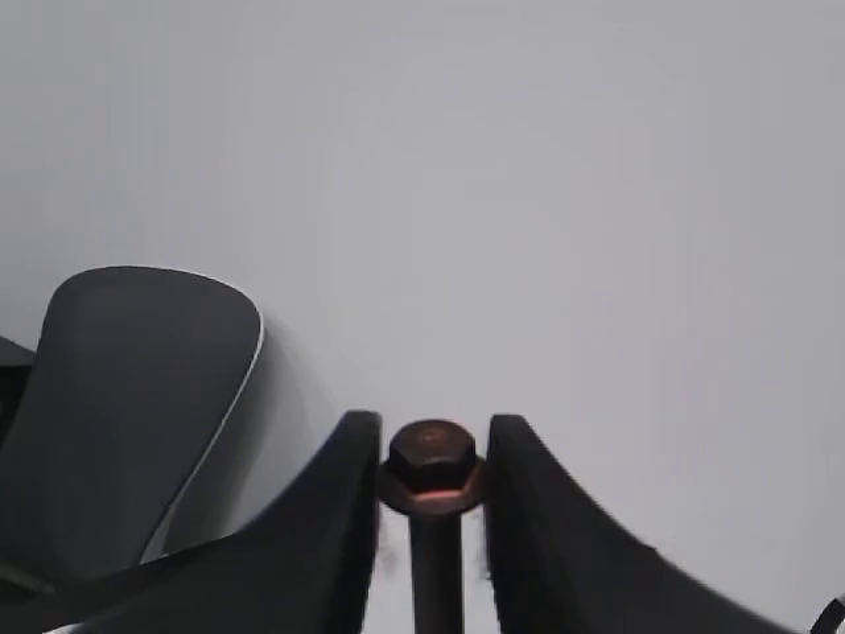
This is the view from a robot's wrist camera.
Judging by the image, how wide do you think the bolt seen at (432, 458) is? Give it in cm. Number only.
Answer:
1.6
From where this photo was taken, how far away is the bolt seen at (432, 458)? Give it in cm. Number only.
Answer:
11.2
